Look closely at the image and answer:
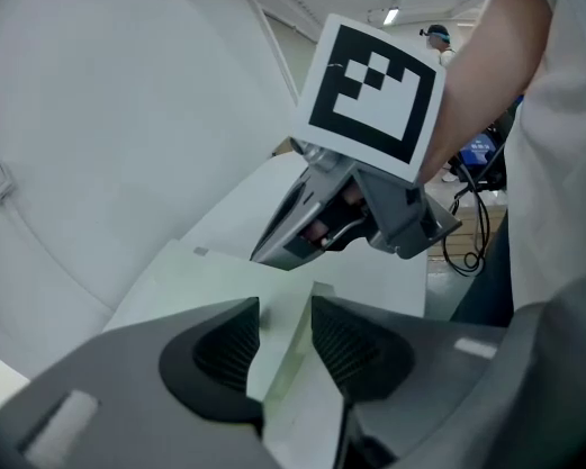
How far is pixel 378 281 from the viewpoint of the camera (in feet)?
0.761

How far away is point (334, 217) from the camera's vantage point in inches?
4.89

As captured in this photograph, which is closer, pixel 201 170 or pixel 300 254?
pixel 300 254

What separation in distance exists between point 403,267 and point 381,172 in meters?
0.200

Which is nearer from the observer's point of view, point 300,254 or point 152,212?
point 300,254

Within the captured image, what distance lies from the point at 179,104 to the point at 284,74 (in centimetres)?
128.5

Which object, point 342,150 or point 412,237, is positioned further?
point 412,237

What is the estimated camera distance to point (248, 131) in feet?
2.783

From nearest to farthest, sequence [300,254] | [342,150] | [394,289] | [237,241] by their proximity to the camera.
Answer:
1. [342,150]
2. [300,254]
3. [394,289]
4. [237,241]

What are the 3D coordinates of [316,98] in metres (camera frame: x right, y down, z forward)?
(0.013, -0.071, 0.073)

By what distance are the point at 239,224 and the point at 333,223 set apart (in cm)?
35.3

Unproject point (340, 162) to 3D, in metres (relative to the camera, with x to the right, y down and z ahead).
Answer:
(0.031, -0.046, 0.102)

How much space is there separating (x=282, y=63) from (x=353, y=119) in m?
1.896

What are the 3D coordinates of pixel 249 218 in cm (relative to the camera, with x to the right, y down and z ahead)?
(-11.5, -4.0, 43.6)

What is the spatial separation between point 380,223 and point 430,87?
0.308 ft

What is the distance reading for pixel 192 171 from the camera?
23.16 inches

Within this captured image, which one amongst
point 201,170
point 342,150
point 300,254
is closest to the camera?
point 342,150

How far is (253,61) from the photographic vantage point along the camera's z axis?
849mm

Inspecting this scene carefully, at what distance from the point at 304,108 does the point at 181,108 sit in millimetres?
764

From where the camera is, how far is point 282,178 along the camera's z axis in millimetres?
537

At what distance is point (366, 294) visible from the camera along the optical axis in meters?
0.226

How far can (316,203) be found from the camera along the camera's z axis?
0.369ft

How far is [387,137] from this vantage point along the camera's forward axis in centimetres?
8.0
